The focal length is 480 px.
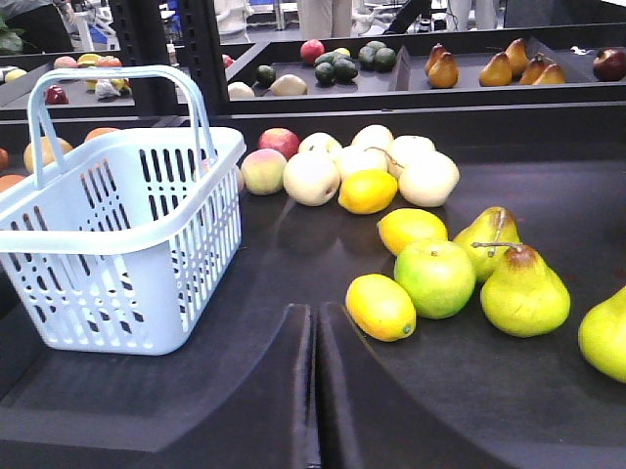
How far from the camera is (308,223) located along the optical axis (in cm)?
70.5

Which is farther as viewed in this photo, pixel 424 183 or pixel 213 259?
pixel 424 183

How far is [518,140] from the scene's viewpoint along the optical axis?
0.904 metres

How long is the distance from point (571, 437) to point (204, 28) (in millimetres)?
864

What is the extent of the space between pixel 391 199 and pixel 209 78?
0.476 meters

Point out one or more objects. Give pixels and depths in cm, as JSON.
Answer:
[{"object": "basket", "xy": [99, 293], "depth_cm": 43.7}, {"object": "lemon", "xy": [379, 307], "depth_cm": 45.6}]

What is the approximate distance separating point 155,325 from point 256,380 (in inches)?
15.77

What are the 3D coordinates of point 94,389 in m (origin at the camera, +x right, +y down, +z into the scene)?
(-0.200, 0.157, 0.451)

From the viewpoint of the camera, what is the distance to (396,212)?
599mm

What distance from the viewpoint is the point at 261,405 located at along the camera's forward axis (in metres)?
0.074

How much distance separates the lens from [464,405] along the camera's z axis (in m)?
0.406

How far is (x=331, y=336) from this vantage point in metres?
0.098

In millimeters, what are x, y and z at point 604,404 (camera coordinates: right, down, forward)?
(240, 151, 397)

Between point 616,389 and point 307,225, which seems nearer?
point 616,389

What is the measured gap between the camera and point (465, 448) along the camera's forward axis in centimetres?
6.3

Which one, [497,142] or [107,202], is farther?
[497,142]

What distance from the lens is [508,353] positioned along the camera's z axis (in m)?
0.453

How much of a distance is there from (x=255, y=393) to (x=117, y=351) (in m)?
0.448
